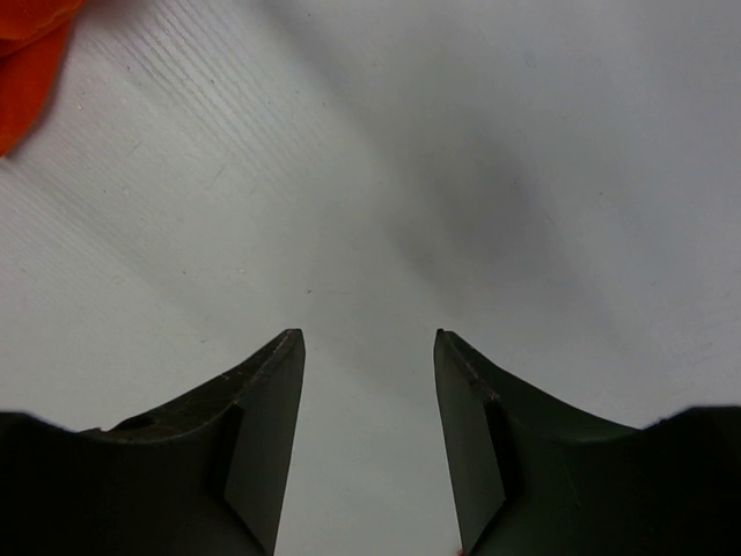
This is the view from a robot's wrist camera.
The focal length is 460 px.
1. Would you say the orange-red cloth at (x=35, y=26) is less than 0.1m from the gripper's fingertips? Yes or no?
No
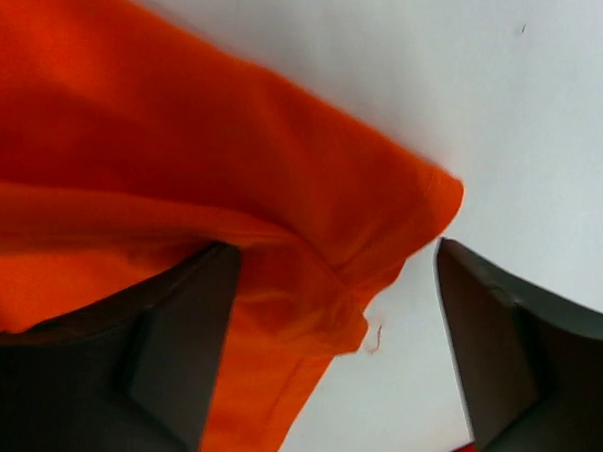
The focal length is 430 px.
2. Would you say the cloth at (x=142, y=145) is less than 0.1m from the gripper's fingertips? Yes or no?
Yes
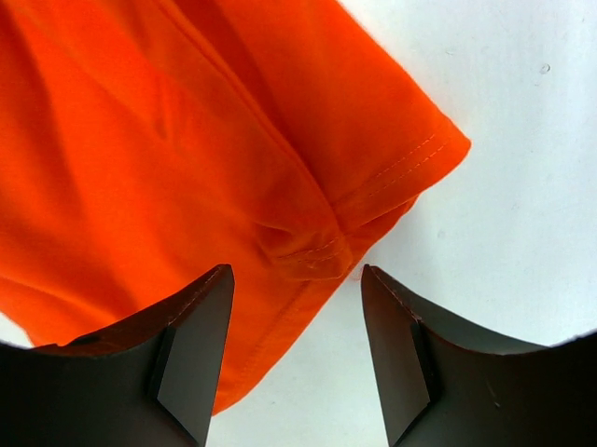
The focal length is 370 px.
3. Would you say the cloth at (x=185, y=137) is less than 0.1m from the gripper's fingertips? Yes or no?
Yes
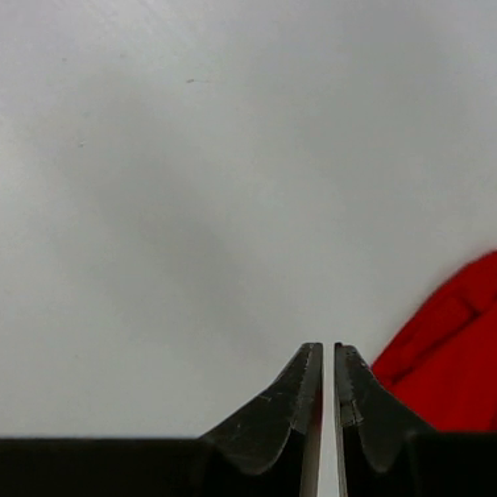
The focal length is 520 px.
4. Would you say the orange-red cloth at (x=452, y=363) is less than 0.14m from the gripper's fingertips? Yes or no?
No
